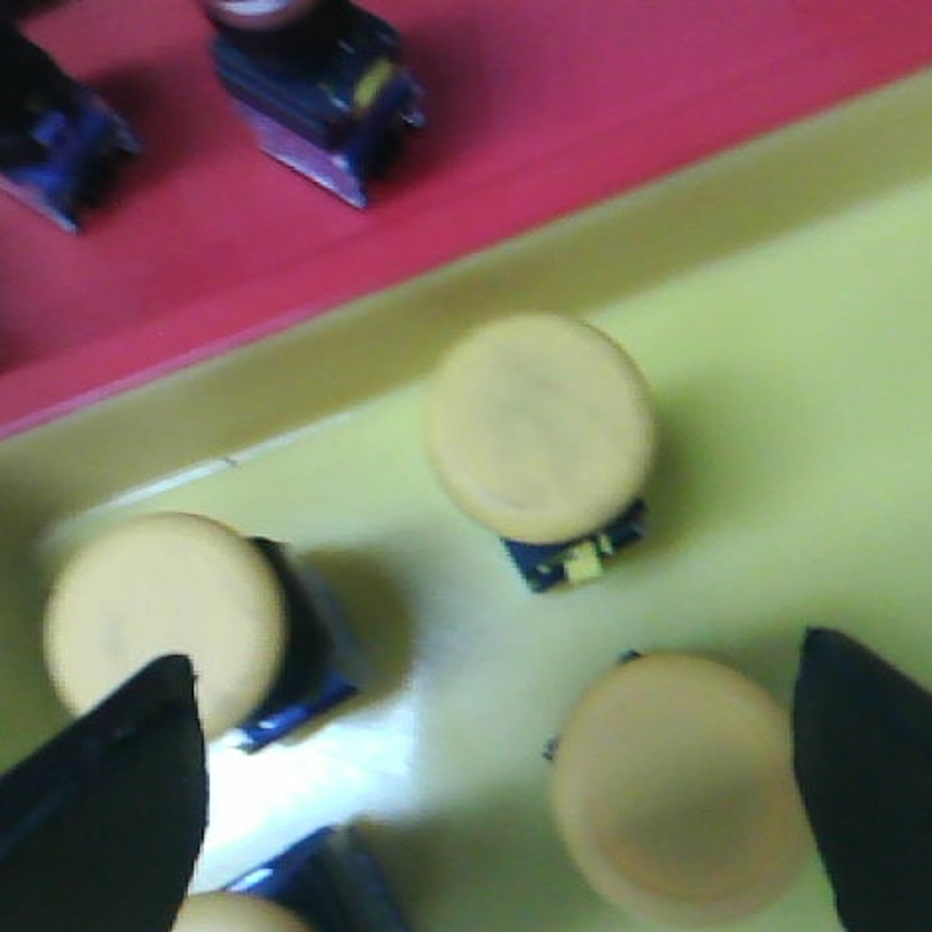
Query: How far away from the fingertips is the red tray at <4, 325>? Give it in centimetres.
Result: 19.7 centimetres away.
Query: What is the fingertip distance to the yellow button at <541, 410>? Give it in centimetres.
Result: roughly 5.6 centimetres
Query: fingers to the yellow tray at <865, 307> how far
Give it in centimetres.
Result: About 16.1 centimetres straight-line.
